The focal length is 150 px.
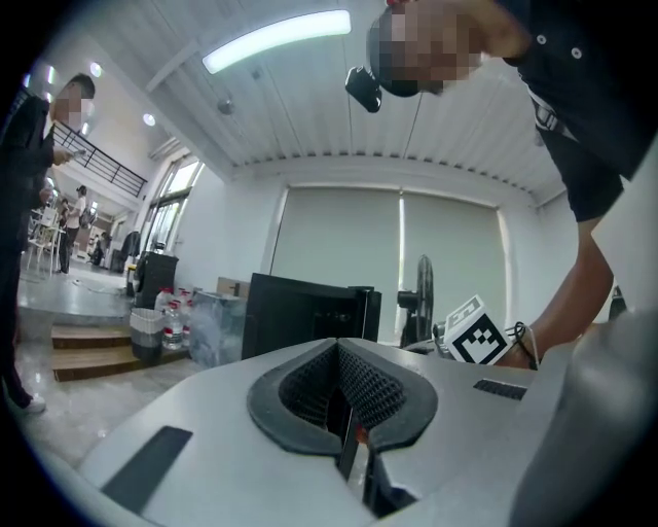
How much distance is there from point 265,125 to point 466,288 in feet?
11.20

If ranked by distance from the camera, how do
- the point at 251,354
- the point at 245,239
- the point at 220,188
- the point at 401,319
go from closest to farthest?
the point at 251,354, the point at 401,319, the point at 245,239, the point at 220,188

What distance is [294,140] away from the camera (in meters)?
1.78

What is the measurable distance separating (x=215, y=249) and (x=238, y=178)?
1312mm

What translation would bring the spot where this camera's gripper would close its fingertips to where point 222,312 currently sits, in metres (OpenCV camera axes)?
(-1.050, 0.435, 1.151)

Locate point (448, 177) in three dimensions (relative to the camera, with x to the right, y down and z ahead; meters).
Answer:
(1.626, -1.168, 1.712)

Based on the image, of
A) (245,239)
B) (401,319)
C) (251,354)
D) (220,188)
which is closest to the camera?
(251,354)

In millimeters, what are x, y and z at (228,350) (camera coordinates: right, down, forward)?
(-1063, 920, 1294)

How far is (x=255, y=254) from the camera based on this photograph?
1953mm

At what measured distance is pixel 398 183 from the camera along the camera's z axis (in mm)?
1934

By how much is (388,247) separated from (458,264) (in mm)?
1026

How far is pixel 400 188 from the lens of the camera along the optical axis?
79.56 inches

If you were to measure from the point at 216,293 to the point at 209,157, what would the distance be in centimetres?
203.5

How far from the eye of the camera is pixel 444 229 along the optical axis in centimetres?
188.1

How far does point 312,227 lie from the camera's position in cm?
214.8

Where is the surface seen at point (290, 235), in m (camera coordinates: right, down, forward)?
(-0.600, -0.374, 2.175)

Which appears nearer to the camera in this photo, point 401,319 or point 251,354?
point 251,354

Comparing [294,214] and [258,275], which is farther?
[294,214]

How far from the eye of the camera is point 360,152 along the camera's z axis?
191.0cm

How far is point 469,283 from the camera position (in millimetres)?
1717

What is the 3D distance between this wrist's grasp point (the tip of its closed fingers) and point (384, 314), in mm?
1915

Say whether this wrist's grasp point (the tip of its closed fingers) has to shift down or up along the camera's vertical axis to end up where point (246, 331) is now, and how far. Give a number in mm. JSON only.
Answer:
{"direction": "down", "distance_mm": 121}

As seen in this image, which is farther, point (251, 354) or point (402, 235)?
point (402, 235)

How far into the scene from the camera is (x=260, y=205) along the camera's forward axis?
2.11m

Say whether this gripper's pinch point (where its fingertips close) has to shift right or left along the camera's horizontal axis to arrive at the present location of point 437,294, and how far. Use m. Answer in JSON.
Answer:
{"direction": "right", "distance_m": 1.353}

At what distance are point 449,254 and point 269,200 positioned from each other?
8.718ft

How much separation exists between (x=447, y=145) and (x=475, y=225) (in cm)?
122.1
